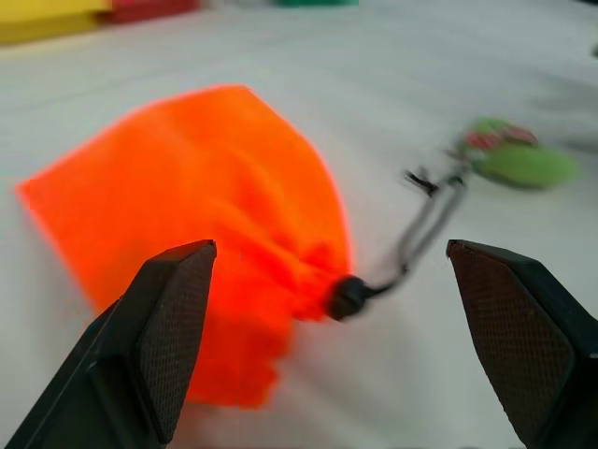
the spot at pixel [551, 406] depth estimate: 0.063 m
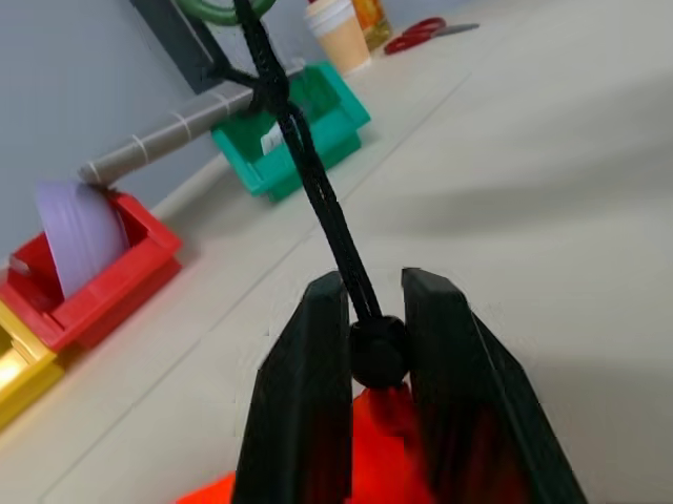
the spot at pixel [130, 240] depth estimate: 0.362 m
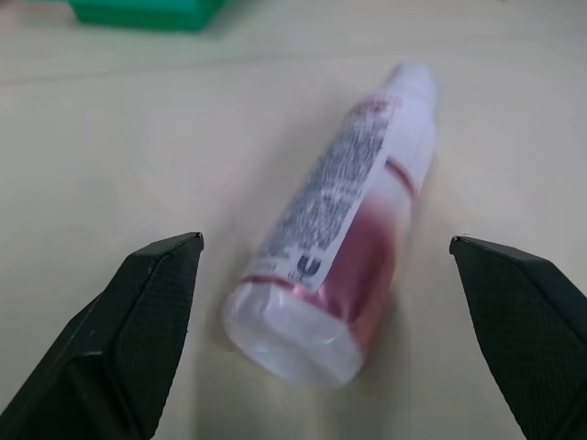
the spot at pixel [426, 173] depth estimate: 0.160 m
